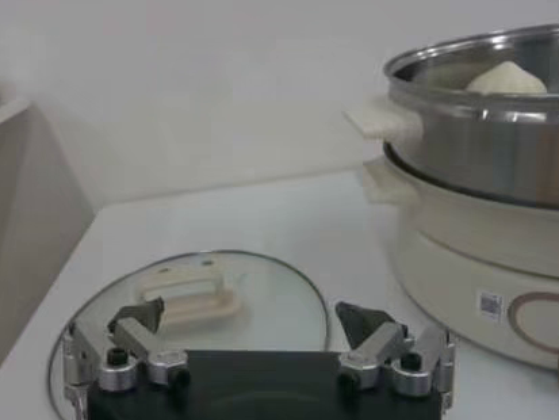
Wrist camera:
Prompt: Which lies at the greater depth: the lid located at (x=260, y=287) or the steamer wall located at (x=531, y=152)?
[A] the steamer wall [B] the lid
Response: [B] the lid

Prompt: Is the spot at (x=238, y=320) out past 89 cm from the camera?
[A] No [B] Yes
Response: [A] No

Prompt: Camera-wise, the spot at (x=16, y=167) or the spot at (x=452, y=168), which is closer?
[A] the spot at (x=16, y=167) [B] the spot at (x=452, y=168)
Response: [B] the spot at (x=452, y=168)

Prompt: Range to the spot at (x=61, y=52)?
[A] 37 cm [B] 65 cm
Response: [B] 65 cm

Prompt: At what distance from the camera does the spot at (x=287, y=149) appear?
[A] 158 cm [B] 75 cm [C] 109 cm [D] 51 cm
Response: [B] 75 cm

